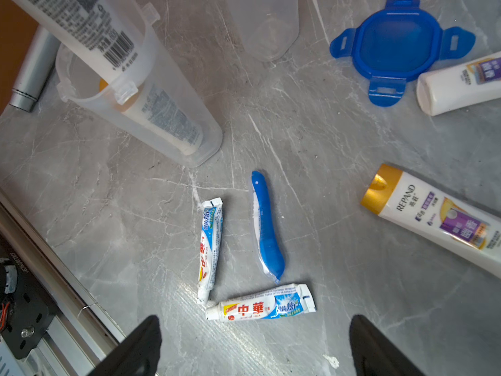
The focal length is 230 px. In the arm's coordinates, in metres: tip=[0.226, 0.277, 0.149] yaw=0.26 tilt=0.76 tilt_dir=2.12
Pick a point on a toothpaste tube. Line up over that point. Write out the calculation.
Toothpaste tube: at (287, 300)
Going straight down, the gripper lands at: (292, 291)
Gap right in the image ≈ -0.005 m
Gap up in the image ≈ -0.007 m
Image right, in the arm's axes = (cos(yaw), sin(yaw)) = (cos(0.26), sin(0.26)) = (0.966, 0.257)
Image up, in the arm's axes = (-sin(yaw), cos(yaw)) = (-0.257, 0.966)
Move = gap right * image right + gap up * image up = -0.005 * (0.966, 0.257) + (-0.007) * (-0.257, 0.966) = (-0.003, -0.008) m
Target = tip + move = (0.226, 0.277) + (-0.003, -0.008) = (0.223, 0.269) m
Length of the move = sqrt((-0.003)^2 + (-0.008)^2) = 0.009 m
Lined up to begin with (within 0.02 m)? 0.009 < 0.02, so yes
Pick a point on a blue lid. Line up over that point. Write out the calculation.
Blue lid: at (398, 43)
Going straight down, the gripper lands at: (292, 291)
Gap right in the image ≈ 0.122 m
Gap up in the image ≈ 0.237 m
Image right, in the arm's axes = (cos(yaw), sin(yaw)) = (cos(0.26), sin(0.26)) = (0.966, 0.257)
Image up, in the arm's axes = (-sin(yaw), cos(yaw)) = (-0.257, 0.966)
Move = gap right * image right + gap up * image up = 0.122 * (0.966, 0.257) + 0.237 * (-0.257, 0.966) = (0.057, 0.260) m
Target = tip + move = (0.226, 0.277) + (0.057, 0.260) = (0.283, 0.537) m
Length of the move = sqrt(0.057^2 + 0.260^2) = 0.266 m
Lined up to begin with (within 0.02 m)? 0.266 >= 0.02, so no
